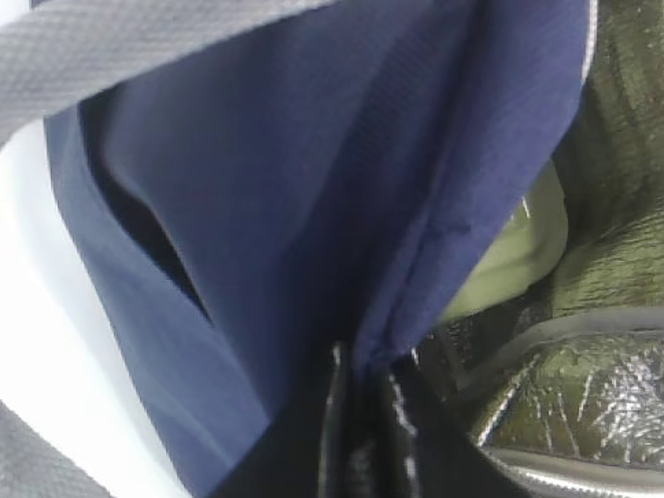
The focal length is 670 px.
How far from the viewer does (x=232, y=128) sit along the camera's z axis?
13.7 centimetres

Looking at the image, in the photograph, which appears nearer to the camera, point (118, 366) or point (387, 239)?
point (387, 239)

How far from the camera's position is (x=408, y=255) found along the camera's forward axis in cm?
12.4

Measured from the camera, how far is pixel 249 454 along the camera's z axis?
84 mm

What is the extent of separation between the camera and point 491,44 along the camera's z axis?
0.118m

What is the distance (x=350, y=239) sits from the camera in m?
0.136

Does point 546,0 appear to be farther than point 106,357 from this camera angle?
No

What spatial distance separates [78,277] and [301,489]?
0.222 m

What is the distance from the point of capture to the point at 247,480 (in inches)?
3.06

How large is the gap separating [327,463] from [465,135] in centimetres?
6.7

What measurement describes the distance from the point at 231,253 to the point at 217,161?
2.0cm

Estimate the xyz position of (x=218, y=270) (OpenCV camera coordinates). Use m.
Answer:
(-0.024, 0.005, 0.145)

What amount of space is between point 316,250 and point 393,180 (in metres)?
0.022

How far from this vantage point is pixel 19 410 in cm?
26.4

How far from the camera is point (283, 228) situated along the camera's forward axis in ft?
0.460

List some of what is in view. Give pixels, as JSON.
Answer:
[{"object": "lunch box", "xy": [520, 262]}]

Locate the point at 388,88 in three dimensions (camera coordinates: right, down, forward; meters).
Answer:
(0.011, -0.030, 0.126)

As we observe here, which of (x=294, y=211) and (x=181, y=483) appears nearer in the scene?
(x=294, y=211)
